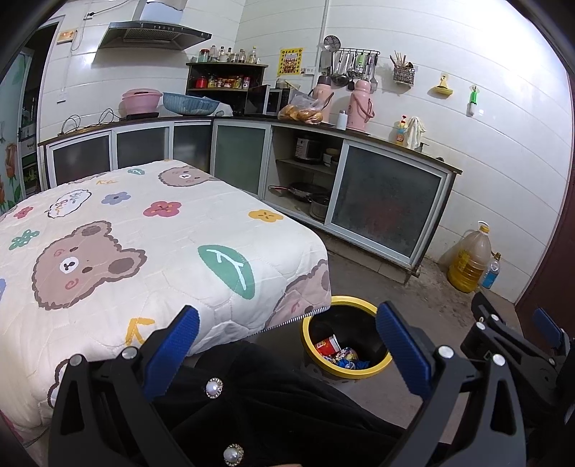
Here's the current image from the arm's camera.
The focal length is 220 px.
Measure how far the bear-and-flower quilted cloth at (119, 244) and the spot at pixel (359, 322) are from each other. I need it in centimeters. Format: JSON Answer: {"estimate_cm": 67.0}
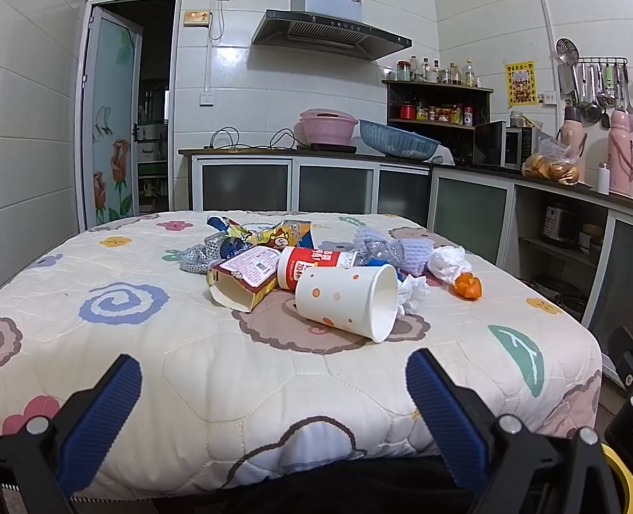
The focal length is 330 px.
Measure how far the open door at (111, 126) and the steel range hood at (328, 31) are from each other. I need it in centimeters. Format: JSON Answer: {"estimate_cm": 168.5}
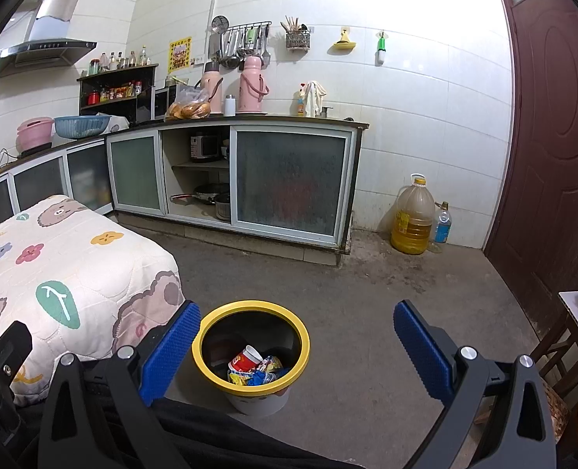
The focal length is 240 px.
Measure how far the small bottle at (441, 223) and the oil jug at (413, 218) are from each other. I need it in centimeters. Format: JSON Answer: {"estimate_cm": 24.1}
